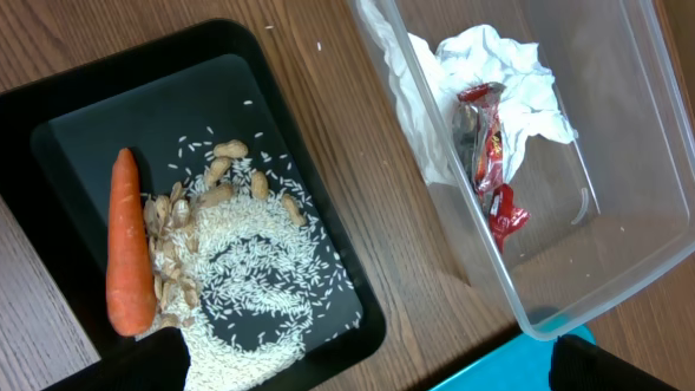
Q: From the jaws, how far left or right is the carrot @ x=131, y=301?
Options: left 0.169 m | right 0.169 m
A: left 0.169 m
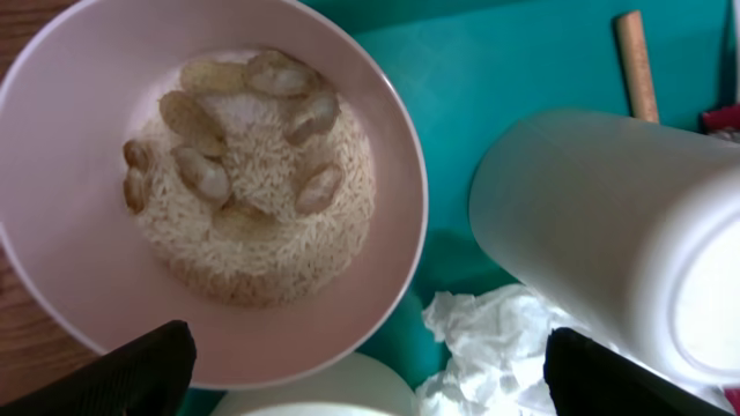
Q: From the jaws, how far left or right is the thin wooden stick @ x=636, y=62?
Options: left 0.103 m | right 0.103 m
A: right 0.103 m
